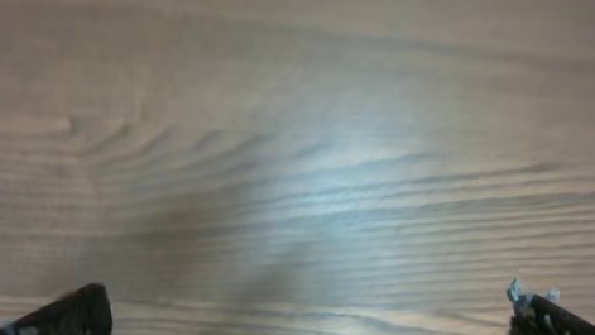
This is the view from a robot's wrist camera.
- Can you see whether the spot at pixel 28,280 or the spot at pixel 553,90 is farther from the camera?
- the spot at pixel 553,90
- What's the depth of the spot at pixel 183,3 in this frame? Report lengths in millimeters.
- 314 mm
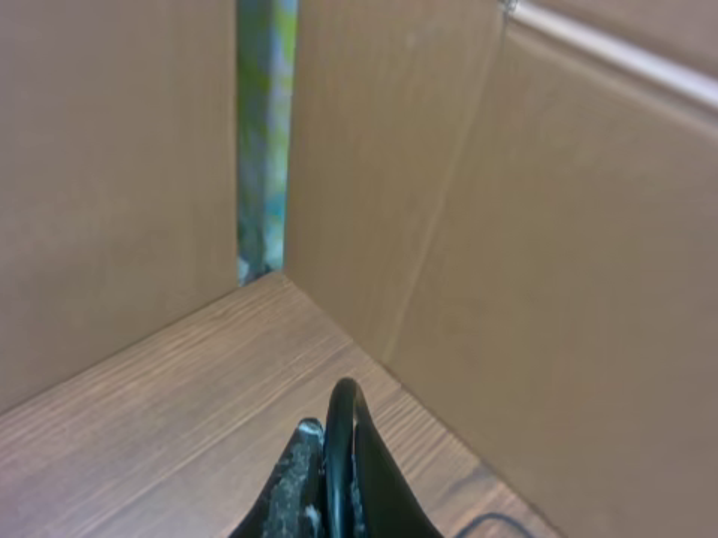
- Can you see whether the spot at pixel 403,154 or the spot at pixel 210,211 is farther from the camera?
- the spot at pixel 210,211
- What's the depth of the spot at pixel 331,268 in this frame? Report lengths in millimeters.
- 601 mm
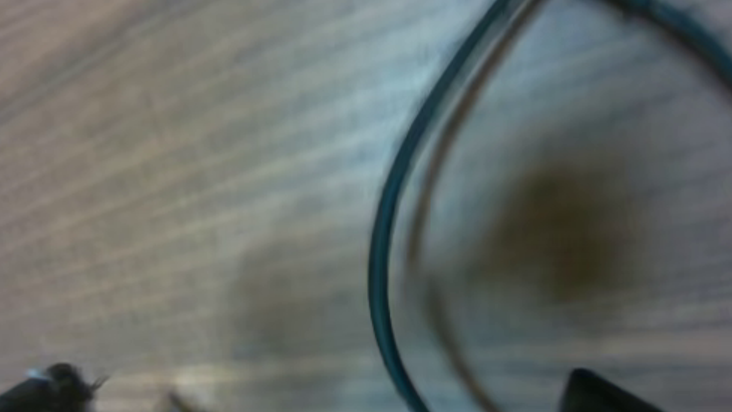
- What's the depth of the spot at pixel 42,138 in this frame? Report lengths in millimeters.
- 155 mm
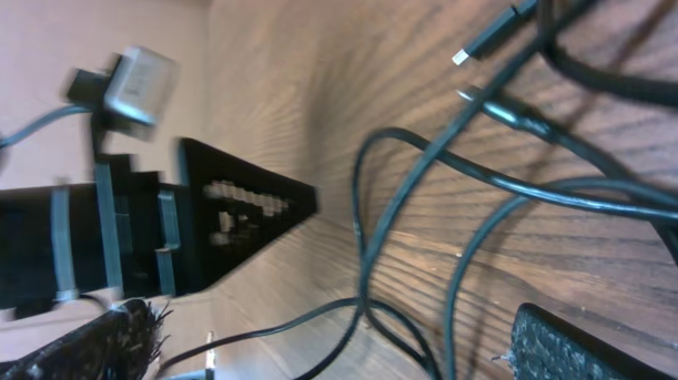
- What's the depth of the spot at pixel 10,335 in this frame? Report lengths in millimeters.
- 618 mm
